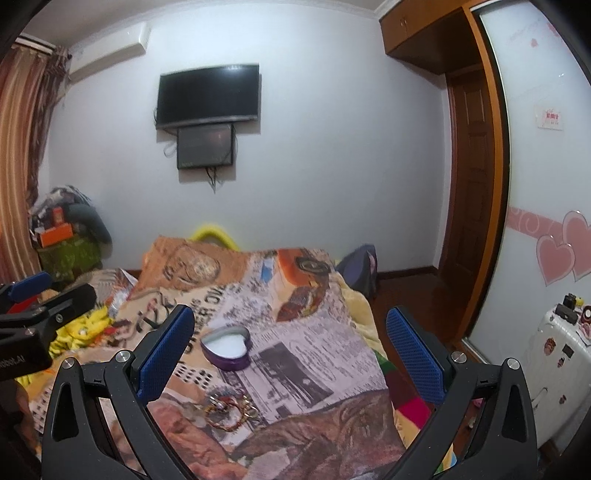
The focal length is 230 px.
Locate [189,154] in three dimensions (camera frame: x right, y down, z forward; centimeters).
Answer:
(-65.7, -59.3, 132.9)

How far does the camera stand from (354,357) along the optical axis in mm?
382

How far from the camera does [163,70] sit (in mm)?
1143

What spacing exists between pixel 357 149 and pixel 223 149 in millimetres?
968

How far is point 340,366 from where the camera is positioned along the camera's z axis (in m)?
0.36

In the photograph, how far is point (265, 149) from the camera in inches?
57.80

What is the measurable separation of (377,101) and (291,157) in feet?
2.84

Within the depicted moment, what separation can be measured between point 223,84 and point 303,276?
1.34 m

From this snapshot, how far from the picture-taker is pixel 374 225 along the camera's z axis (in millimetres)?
1761

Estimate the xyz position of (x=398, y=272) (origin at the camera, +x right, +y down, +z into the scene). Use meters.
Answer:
(1.023, 0.260, 1.944)

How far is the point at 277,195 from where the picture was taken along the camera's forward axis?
157.8 cm

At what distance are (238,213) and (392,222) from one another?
1.25 m

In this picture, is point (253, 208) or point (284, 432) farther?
point (253, 208)

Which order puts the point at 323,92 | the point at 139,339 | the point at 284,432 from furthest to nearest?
the point at 323,92, the point at 139,339, the point at 284,432

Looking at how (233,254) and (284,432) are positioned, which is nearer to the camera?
(284,432)

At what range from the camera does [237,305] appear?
1.756 ft

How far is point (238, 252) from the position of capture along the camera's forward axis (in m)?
1.08

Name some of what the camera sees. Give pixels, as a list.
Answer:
- white suitcase (554, 369)
- sliding wardrobe door (546, 185)
